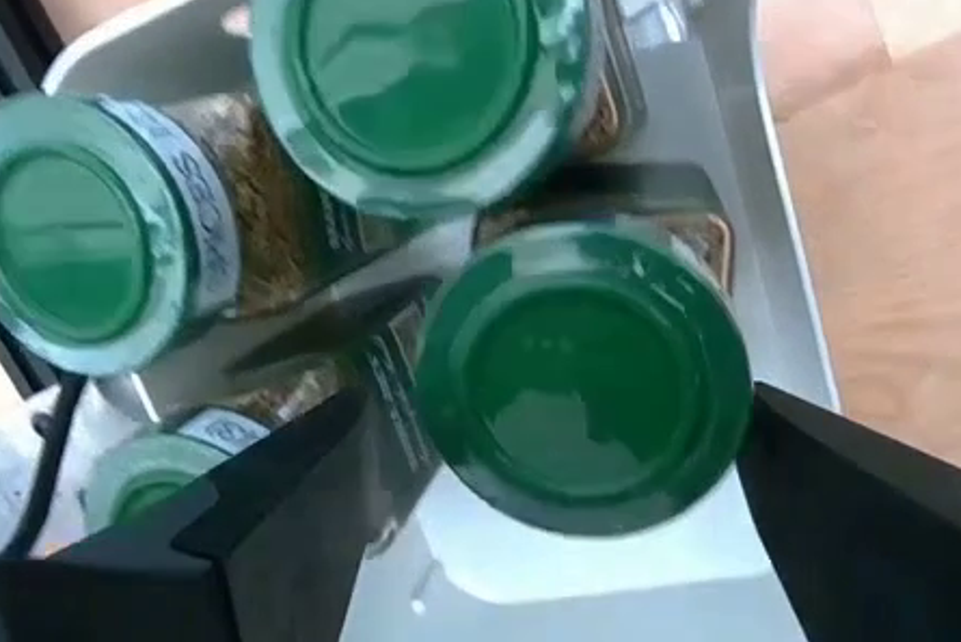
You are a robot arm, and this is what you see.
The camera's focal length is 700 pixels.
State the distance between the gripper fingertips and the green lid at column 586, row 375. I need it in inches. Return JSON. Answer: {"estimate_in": 1.1}
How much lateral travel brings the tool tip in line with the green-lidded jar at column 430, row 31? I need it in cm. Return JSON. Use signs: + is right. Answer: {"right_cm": -1.6}
